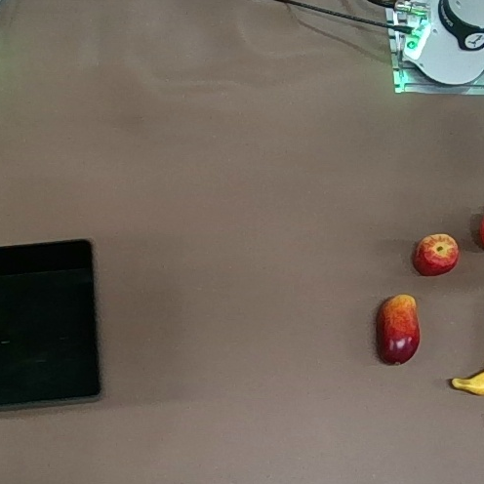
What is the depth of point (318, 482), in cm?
101.3
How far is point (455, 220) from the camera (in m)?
1.164
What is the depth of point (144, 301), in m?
1.113
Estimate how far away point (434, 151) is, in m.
1.206
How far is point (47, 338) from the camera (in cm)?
102.0
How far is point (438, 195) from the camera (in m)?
1.177
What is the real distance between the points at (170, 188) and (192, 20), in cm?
37.9
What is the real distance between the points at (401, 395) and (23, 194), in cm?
75.8
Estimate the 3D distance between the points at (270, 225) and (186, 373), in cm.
31.4
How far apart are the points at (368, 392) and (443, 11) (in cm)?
71.3
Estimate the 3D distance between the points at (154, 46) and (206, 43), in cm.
10.4
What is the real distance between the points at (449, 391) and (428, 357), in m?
0.064
